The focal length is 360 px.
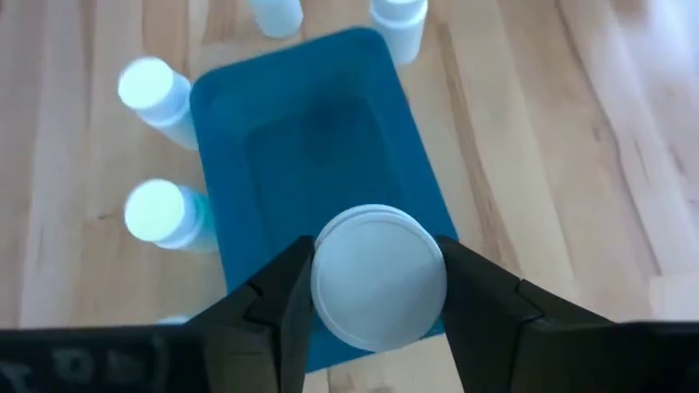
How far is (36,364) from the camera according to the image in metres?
0.036

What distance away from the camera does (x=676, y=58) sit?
0.895ft

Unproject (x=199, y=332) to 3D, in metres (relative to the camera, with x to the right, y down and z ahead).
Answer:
(-0.015, 0.014, 0.036)

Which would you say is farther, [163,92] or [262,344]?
[163,92]

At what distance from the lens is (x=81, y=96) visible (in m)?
0.300

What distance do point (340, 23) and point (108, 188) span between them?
0.231 metres

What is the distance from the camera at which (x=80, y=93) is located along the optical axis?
0.301 m

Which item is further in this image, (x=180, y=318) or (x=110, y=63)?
(x=110, y=63)

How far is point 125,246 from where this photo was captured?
266 millimetres

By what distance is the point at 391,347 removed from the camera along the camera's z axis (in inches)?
3.57

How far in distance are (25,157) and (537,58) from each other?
0.424 m

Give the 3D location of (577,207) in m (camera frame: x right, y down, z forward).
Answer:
(0.163, 0.009, 0.251)

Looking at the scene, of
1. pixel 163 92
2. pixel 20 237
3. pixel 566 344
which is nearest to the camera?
pixel 566 344

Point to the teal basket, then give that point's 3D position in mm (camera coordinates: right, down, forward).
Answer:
(317, 164), at (-24, -24, 272)

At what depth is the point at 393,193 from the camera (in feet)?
0.860

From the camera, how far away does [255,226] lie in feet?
0.850

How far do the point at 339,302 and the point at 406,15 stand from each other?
8.13 inches

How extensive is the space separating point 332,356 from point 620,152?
0.252 meters
